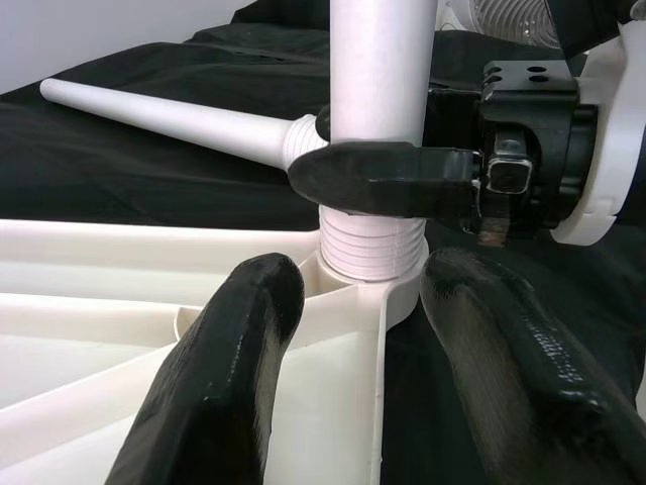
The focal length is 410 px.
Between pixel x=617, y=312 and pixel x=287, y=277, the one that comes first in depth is pixel x=287, y=277.
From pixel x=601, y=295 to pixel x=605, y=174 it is 159mm.
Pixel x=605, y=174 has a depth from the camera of 121mm.
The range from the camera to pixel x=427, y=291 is 100mm.
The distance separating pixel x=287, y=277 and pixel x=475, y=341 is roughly 42mm.
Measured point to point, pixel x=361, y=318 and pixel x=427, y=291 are 96mm apart.
